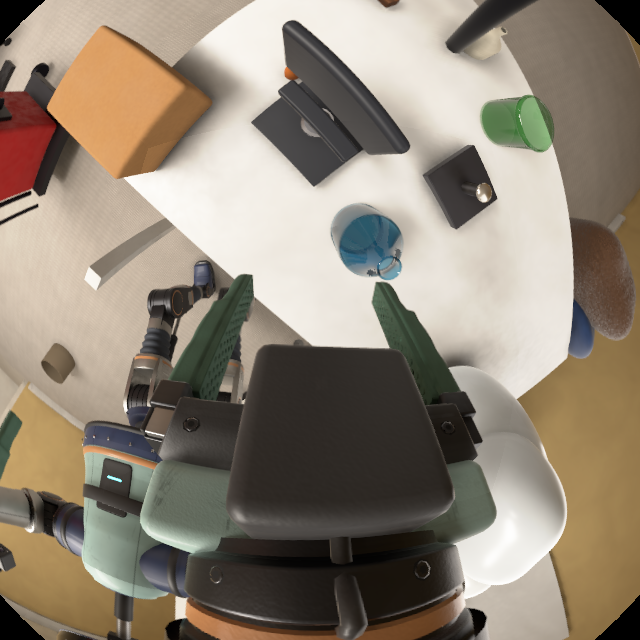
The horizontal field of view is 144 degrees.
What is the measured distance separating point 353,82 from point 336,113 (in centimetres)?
8.0

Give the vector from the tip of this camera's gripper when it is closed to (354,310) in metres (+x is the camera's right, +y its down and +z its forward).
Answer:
(0.077, 0.001, 0.366)

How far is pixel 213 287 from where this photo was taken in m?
1.243

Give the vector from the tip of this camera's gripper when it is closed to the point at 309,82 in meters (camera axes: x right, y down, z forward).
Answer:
(-0.006, -0.200, -0.004)

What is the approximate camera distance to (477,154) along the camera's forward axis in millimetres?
322

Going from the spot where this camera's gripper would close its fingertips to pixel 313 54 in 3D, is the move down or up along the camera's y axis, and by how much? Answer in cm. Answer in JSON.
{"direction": "up", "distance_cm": 16.2}

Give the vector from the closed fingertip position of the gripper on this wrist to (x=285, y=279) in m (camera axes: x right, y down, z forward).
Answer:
(-0.062, -0.056, 0.311)

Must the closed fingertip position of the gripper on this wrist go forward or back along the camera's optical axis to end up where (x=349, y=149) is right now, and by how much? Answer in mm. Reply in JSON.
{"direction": "forward", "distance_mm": 99}

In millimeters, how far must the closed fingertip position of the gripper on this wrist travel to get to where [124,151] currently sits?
324

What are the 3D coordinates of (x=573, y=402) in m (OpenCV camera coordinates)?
(1.571, 0.511, 0.951)

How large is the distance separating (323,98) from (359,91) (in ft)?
0.260

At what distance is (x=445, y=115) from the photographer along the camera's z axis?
1.009ft

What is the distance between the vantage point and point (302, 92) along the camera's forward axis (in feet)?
0.714

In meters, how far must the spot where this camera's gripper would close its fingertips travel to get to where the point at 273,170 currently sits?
0.303

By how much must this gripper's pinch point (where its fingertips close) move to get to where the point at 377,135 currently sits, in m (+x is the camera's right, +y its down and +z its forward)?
(0.049, -0.123, -0.009)

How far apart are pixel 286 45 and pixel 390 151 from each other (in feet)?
0.417

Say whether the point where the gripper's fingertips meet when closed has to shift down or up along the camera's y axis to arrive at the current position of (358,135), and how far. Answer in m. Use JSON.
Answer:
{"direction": "up", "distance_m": 0.156}

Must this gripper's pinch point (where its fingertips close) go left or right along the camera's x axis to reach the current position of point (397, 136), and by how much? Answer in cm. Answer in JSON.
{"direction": "right", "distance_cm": 6.0}

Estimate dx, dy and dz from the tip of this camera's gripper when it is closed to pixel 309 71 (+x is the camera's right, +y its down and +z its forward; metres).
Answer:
(-0.005, -0.185, -0.029)

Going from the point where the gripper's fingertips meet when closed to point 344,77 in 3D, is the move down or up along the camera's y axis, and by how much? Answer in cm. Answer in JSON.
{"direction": "up", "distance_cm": 14.5}
